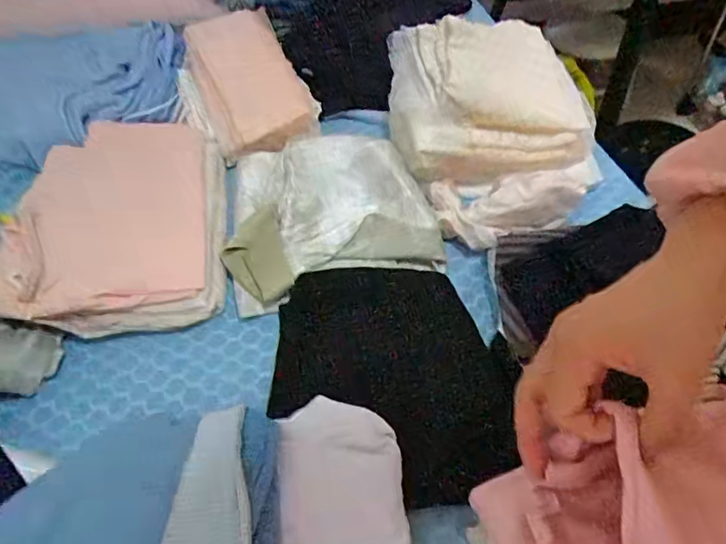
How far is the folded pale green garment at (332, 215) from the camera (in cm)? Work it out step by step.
Edges: (221, 257), (432, 209)
Physical size ≈ 24.1 cm
Size in pixels = √((432 − 221)² + (257 − 209)²) = 216 px
Focal length ≈ 520 px
Distance from the camera = focal length × physical size ÷ size in pixels = 520 × 24.1 ÷ 216 = 58.0 cm
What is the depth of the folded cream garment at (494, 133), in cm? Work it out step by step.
Edges: (476, 22), (476, 250)
Physical size ≈ 26.2 cm
Size in pixels = 250 − 22 = 228 px
Distance from the camera = focal length × physical size ÷ size in pixels = 520 × 26.2 ÷ 228 = 59.8 cm
